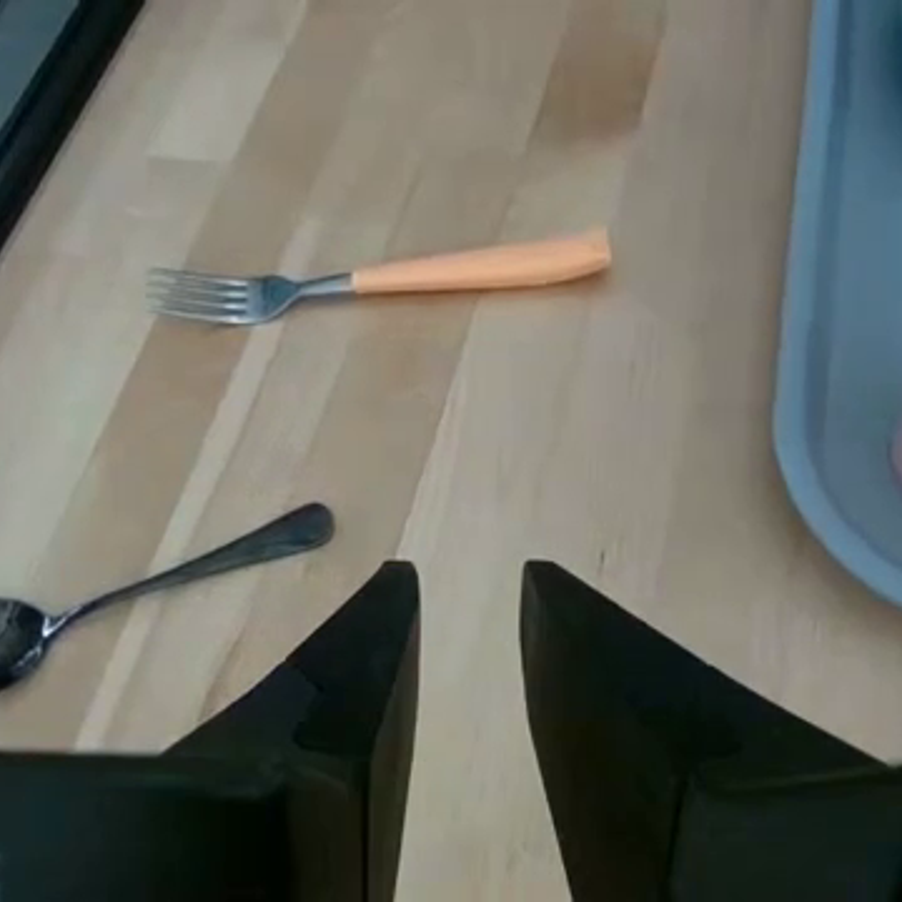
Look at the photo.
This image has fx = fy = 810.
Input: To pan the camera from the orange handle at 532,264 toward the thin handle at 304,527, which way should it turn, left or right?
Output: left
Input: Would cropping away the right half of the photo leave the thin handle at 304,527 in it?
Output: yes
Input: Picture a shutter sliding down over the image from the top. Which gets covered first: the thin handle at 304,527 or the orange handle at 532,264?
Output: the orange handle
